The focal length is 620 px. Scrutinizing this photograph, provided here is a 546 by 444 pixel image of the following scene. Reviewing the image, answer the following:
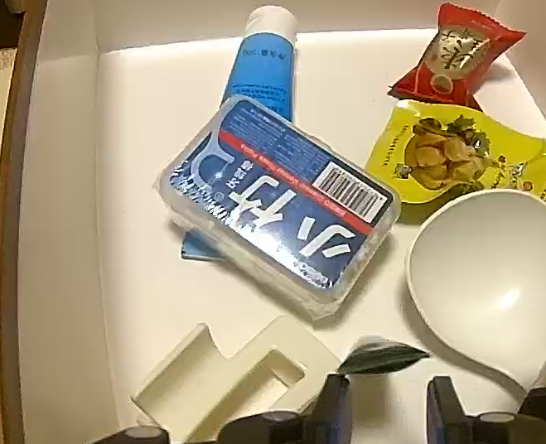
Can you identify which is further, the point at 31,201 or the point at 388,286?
the point at 388,286

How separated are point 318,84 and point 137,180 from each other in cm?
10.6

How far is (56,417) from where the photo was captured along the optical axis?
0.14 m

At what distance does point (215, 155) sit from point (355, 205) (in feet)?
0.19

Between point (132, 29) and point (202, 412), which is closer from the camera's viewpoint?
point (202, 412)

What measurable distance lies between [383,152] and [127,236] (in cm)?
11.9

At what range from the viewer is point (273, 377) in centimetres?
20.9

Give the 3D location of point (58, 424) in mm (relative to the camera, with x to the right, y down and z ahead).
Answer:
(-56, 50, 145)

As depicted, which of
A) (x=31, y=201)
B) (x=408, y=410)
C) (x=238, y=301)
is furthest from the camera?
(x=238, y=301)

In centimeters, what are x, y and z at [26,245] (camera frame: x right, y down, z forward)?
(-6.5, 0.6, 15.3)

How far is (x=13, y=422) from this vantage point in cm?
11.8

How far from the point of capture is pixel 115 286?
245mm

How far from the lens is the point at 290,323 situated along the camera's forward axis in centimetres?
21.0

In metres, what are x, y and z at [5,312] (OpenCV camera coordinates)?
(-0.061, 0.019, 0.129)

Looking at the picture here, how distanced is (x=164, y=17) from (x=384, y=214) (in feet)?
0.53

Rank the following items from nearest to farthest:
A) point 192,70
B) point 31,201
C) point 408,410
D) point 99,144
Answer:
point 31,201
point 408,410
point 99,144
point 192,70

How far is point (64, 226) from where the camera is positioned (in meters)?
0.20

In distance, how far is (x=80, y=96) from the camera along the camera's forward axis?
0.836ft

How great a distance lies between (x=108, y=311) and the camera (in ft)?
0.78

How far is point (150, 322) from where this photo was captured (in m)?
0.24

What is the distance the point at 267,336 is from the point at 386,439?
6.0 cm

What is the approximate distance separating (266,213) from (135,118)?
0.10m
